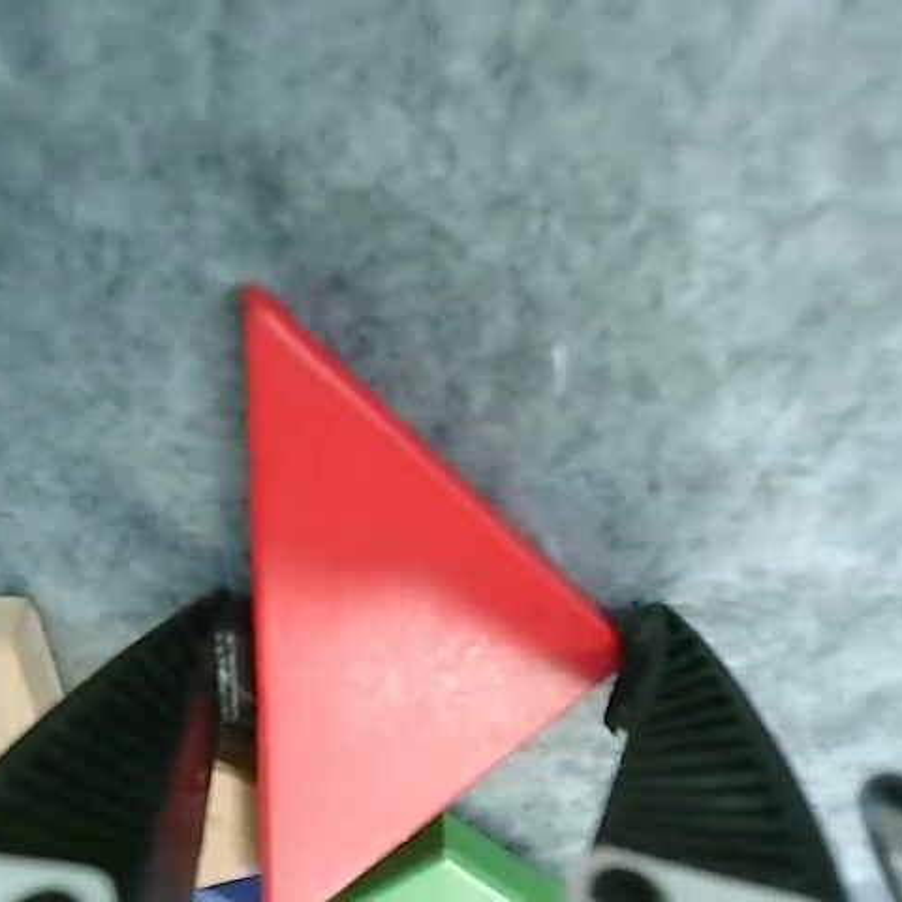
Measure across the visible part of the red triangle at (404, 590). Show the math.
Physical size ≈ 3.8 cm
Opposite edges: (256, 595), (569, 585)
Size in pixels = √((569 - 256)² + (595 - 585)²) = 313 px
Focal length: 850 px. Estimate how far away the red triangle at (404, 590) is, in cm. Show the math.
Depth = focal length · physical size / size in pixels = 850 · 3.8 / 313 = 10.3 cm
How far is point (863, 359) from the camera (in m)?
0.093
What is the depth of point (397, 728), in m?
0.109
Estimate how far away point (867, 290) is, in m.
0.089
